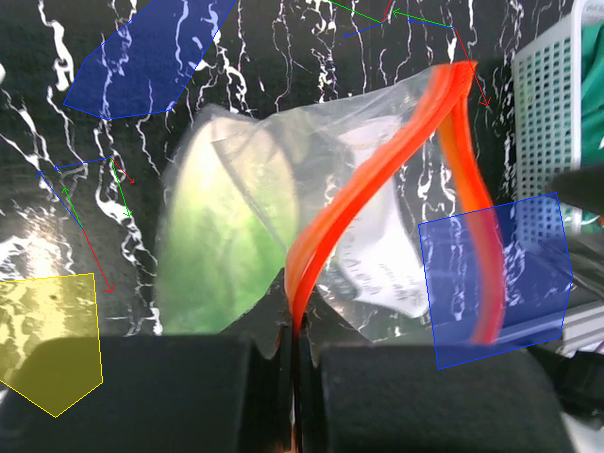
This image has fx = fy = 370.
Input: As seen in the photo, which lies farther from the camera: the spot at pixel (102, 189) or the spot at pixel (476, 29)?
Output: The spot at pixel (476, 29).
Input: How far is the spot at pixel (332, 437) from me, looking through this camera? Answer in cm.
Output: 3.1 cm.
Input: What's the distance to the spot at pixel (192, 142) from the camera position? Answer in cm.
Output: 33.8 cm.
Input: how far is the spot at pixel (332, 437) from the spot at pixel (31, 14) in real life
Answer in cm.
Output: 37.7 cm.
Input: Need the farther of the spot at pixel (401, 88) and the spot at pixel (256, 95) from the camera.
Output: The spot at pixel (401, 88).
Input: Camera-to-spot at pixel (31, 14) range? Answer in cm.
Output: 28.2 cm.
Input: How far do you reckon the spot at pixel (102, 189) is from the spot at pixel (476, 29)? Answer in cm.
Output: 49.1 cm.
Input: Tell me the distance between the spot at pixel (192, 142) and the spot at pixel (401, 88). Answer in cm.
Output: 25.3 cm.
